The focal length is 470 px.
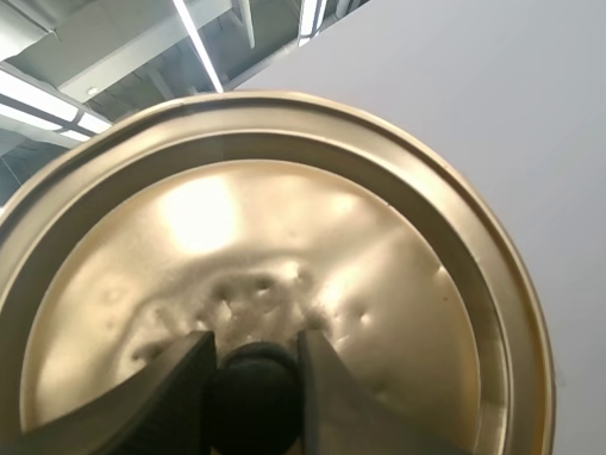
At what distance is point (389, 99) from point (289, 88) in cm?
8.5

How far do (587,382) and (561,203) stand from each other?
166 millimetres

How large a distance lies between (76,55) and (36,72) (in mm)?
280

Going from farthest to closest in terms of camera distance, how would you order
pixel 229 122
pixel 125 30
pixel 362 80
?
pixel 125 30
pixel 362 80
pixel 229 122

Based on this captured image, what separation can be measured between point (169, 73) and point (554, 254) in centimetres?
371.8

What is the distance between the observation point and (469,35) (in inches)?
15.60

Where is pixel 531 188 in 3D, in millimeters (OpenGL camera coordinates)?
(200, 34, -403)

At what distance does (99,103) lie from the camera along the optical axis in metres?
3.623

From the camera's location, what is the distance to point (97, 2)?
265.1 cm

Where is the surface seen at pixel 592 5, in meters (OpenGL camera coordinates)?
(0.253, 0.194, -0.402)

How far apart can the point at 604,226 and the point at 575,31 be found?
0.173 meters

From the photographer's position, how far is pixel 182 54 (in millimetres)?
3502

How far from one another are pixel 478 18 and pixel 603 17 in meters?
0.113

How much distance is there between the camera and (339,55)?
1.275ft

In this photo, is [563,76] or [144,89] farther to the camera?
[144,89]

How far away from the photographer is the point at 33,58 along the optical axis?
2842mm

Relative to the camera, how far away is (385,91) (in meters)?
0.393

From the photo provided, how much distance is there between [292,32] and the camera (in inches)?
147.87

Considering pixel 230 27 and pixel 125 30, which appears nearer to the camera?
pixel 125 30

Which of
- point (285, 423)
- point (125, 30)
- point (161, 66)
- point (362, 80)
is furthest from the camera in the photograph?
point (161, 66)

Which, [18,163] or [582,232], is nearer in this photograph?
[582,232]

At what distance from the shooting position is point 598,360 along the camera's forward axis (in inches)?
16.34

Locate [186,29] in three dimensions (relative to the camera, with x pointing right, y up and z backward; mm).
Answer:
(-813, 1384, -3230)
